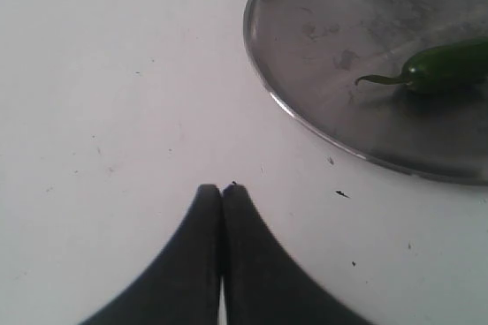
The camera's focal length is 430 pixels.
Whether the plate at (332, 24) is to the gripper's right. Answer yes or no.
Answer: Yes
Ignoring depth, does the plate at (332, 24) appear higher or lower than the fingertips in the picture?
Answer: Higher
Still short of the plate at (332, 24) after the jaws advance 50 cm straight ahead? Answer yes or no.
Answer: No
